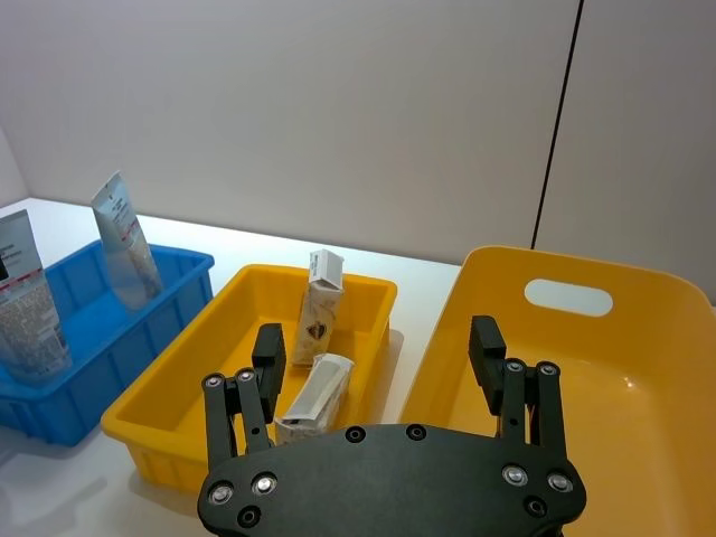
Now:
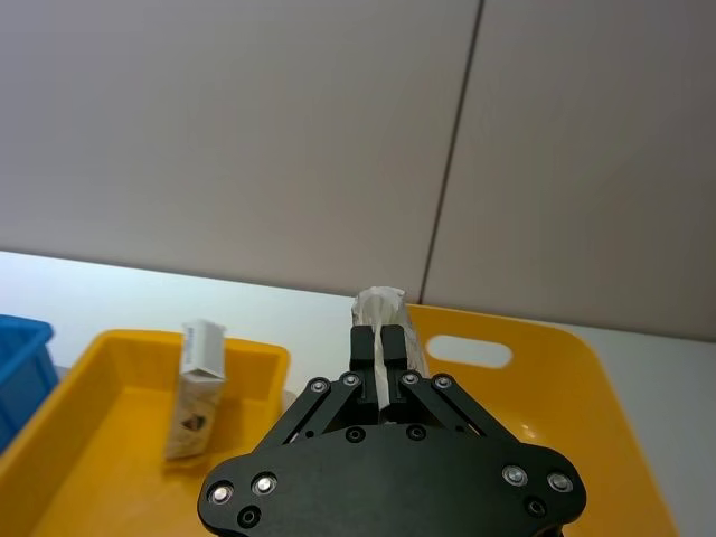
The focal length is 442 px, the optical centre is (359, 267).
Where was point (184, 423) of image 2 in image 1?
[308, 329]
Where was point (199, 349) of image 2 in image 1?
[323, 268]
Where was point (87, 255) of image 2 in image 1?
[235, 224]
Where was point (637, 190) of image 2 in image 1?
out of view
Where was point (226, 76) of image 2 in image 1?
[353, 61]
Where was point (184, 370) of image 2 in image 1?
[311, 281]
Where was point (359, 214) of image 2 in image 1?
[465, 182]
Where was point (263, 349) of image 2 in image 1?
[374, 282]
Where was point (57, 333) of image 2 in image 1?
[212, 276]
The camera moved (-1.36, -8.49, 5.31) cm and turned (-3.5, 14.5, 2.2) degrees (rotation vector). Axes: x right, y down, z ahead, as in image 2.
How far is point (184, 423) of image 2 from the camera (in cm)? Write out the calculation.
In image 1: (308, 329)
Lens distortion: small
Without the rotation = (308, 329) rotated by (3.5, -14.5, -2.2) degrees = (192, 309)
Shift in y = 309 - 423 = -114 px
Pixels from centre = 309 - 267 = 42 px
Depth = (focal length · move down - pixels from centre · move ahead) / shift = (442 · (-8.49) - 42 · 5.31) / (-114) = (-3752.58 - 223.02) / (-114) = -3975.6 / (-114) = 34.9 cm
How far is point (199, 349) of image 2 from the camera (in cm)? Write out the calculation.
In image 1: (323, 268)
Lens distortion: small
Without the rotation = (323, 268) rotated by (3.5, -14.5, -2.2) degrees = (205, 244)
Shift in y = 244 - 349 = -105 px
Pixels from centre = 244 - 267 = -23 px
Depth = (focal length · move down - pixels from centre · move ahead) / shift = (442 · (-8.49) - (-23) · 5.31) / (-105) = (-3752.58 - (-122.13)) / (-105) = -3630.45 / (-105) = 34.6 cm
